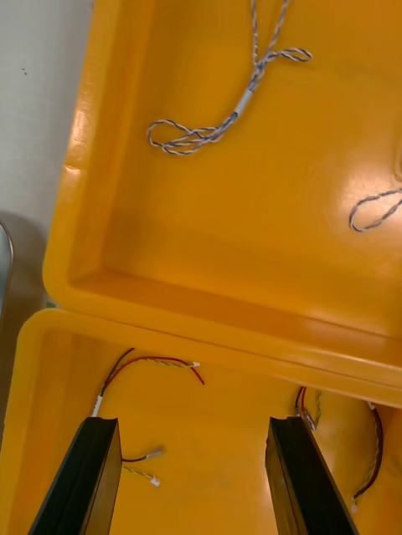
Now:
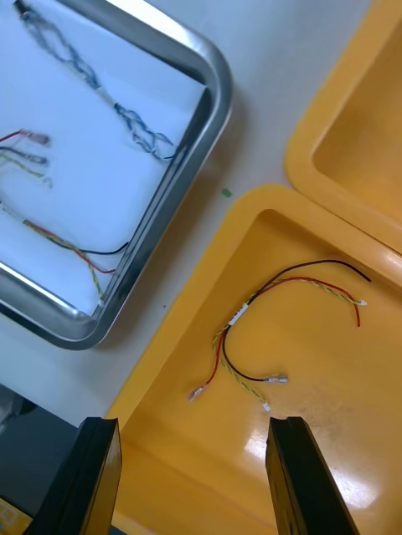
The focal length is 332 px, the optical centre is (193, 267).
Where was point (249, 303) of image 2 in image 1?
[102, 395]
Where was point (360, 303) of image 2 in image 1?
[193, 365]
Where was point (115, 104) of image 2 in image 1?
out of view
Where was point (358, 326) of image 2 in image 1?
[203, 384]
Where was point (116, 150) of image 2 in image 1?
out of view
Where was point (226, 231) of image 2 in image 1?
[23, 357]
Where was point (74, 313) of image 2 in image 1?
out of view
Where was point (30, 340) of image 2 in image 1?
out of view
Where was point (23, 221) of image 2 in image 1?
out of view
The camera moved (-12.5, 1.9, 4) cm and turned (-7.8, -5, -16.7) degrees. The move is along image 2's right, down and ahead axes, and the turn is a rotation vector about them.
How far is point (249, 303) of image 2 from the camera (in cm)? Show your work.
In image 1: (102, 395)
Lens distortion: small
Without the rotation = (102, 395) rotated by (7.8, 5, 16.7) degrees = (110, 319)
Disparity in x = 110 - 249 = -139 px
Pixels from centre = 110 - 193 = -83 px
Depth = (focal length * move right - pixels from centre * move ahead) / disparity = (332 * (-12.5) - (-83) * 4) / (-139) = (-4150 - (-332)) / (-139) = -3818 / (-139) = 27.5 cm
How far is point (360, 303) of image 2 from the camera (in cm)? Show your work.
In image 1: (193, 365)
Lens distortion: small
Without the rotation = (193, 365) rotated by (7.8, 5, 16.7) degrees = (200, 318)
Disparity in x = 200 - 360 = -160 px
Pixels from centre = 200 - 193 = 7 px
Depth = (focal length * move right - pixels from centre * move ahead) / disparity = (332 * (-12.5) - 7 * 4) / (-160) = (-4150 - 28) / (-160) = -4178 / (-160) = 26.1 cm
